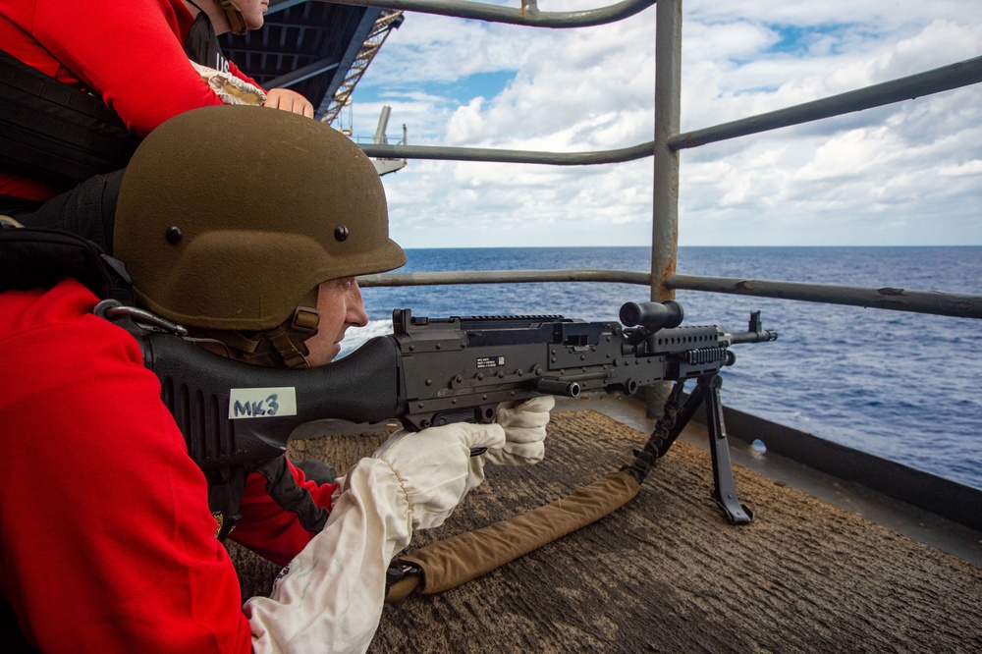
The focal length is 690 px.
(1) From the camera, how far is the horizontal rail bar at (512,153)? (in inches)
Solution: 73.2 in.
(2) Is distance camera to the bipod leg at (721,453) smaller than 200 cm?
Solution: Yep.
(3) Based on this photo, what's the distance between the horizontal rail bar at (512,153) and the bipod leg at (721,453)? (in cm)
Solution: 96.4 cm.
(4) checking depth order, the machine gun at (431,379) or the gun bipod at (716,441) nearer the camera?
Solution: The machine gun.
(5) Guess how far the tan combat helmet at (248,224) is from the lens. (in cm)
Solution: 75.5 cm.
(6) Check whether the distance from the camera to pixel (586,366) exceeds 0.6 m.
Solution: Yep.
